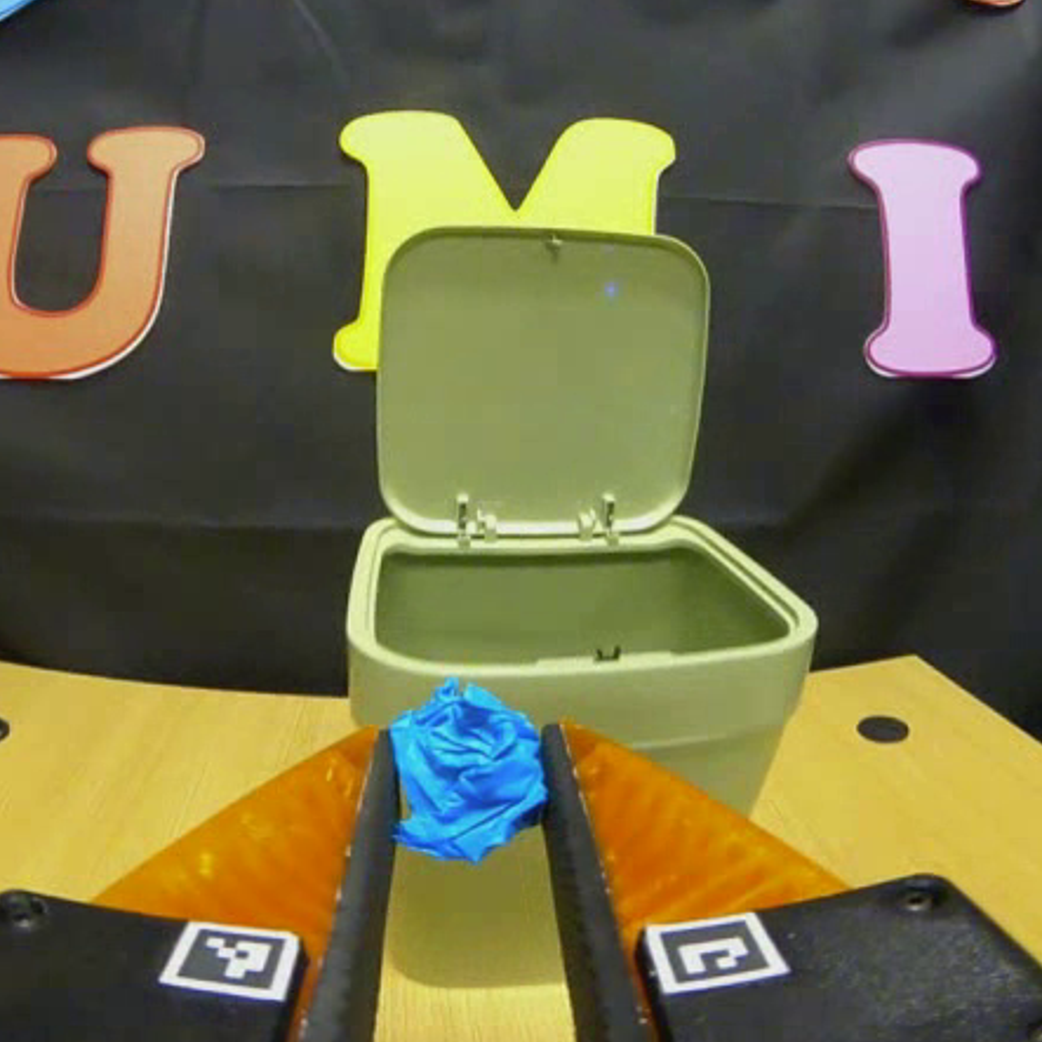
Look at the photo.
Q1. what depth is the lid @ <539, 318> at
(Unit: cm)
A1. It's about 42.0 centimeters away.

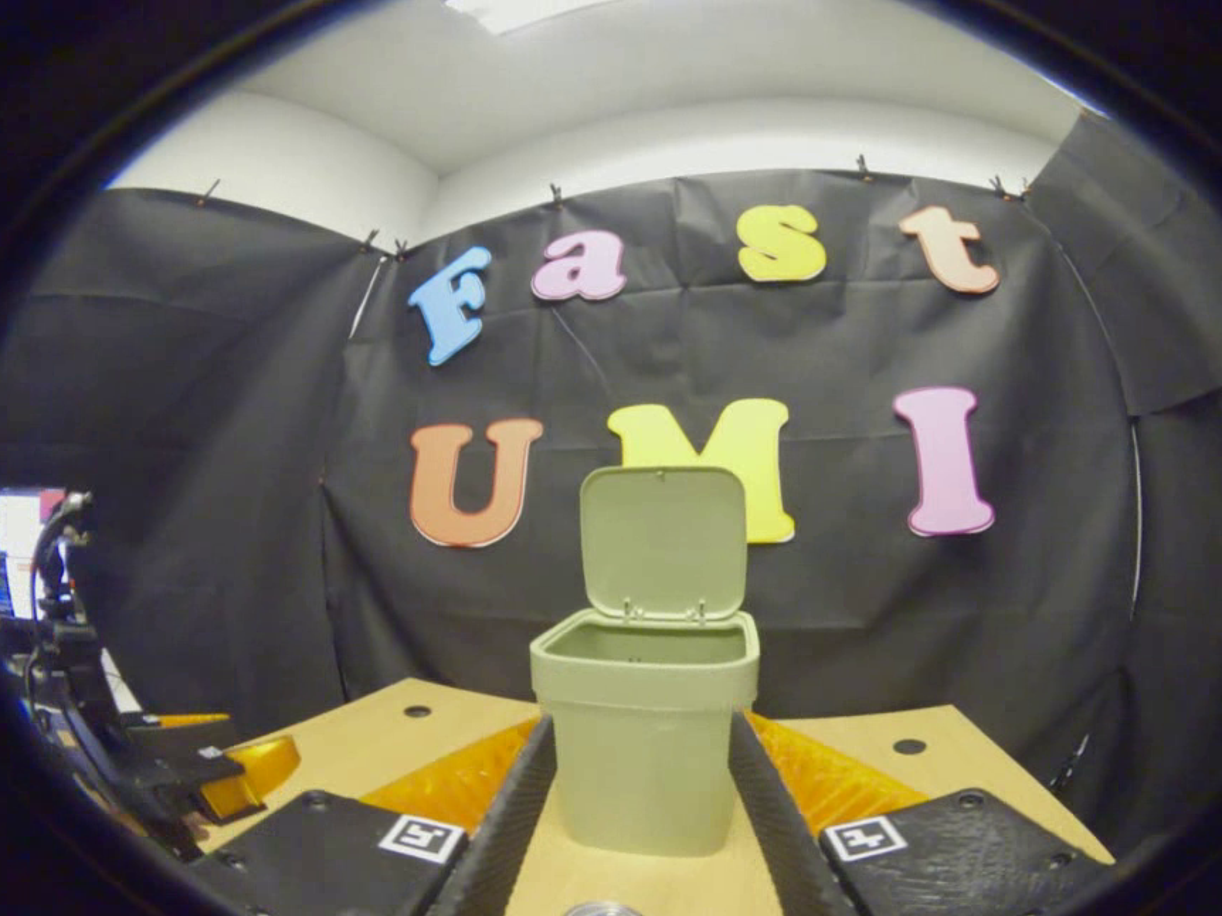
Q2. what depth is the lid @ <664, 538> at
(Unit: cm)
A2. It's about 52.2 centimeters away.

